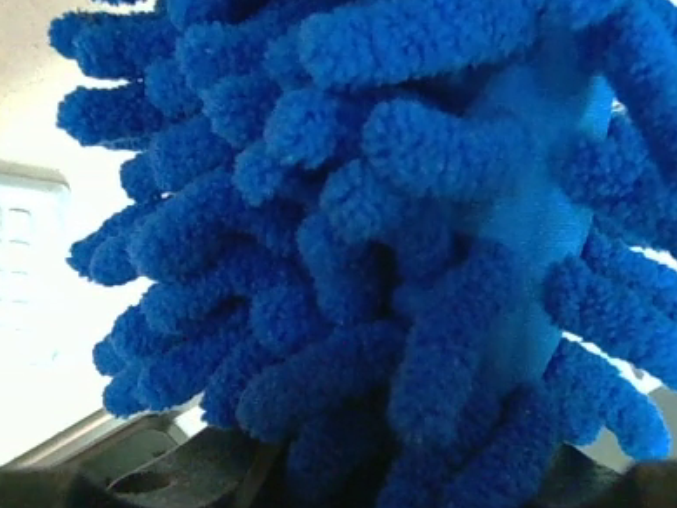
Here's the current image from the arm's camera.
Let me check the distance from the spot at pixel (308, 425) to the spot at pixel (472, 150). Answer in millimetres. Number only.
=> 38
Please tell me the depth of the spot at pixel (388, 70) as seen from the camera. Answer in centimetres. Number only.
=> 6.8
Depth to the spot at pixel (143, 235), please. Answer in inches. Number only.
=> 3.3
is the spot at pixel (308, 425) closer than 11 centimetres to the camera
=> Yes
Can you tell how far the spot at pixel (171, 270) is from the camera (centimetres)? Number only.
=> 8.5
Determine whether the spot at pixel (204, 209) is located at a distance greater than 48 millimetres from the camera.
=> Yes
